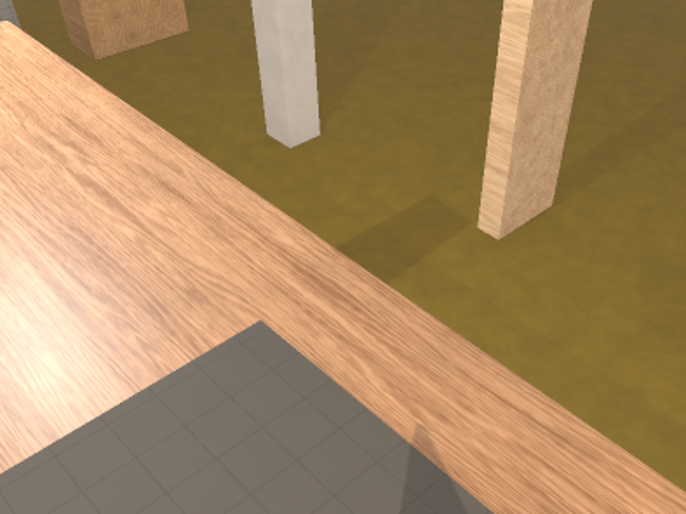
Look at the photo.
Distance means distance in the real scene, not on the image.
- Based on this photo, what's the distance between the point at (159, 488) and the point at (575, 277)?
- It's about 1.52 m.
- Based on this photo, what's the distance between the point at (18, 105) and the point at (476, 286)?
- It's about 1.21 m.
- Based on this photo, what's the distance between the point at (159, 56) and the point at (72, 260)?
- It's about 2.39 m.
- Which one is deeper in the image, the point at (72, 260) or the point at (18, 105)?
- The point at (18, 105) is deeper.
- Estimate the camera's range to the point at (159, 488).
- 0.39 m or so.
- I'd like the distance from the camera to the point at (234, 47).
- Roughly 2.82 m from the viewpoint.
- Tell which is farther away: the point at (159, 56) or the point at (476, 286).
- The point at (159, 56) is farther.
